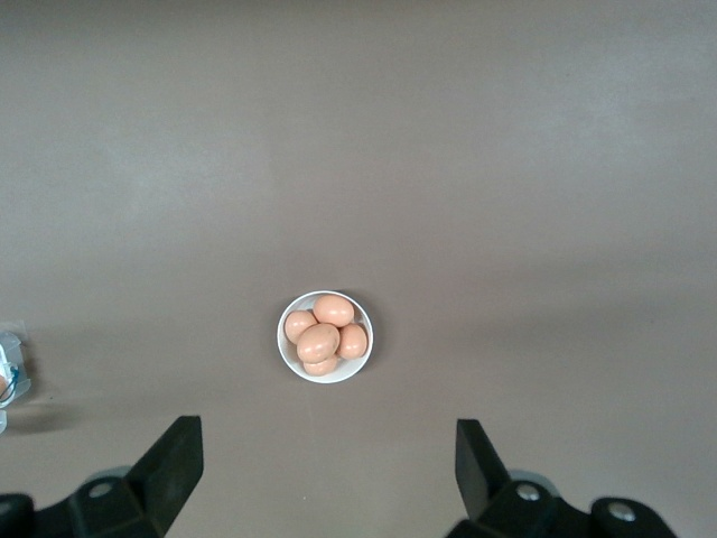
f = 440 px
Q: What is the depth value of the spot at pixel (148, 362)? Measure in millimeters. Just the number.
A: 601
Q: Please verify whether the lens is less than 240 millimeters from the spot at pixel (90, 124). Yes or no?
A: No
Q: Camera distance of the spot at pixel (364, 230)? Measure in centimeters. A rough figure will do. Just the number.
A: 56
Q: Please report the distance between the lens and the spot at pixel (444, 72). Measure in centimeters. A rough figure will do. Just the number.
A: 53
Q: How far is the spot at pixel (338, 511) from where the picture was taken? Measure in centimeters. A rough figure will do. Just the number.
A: 63
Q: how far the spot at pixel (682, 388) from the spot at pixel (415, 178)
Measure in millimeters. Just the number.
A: 469
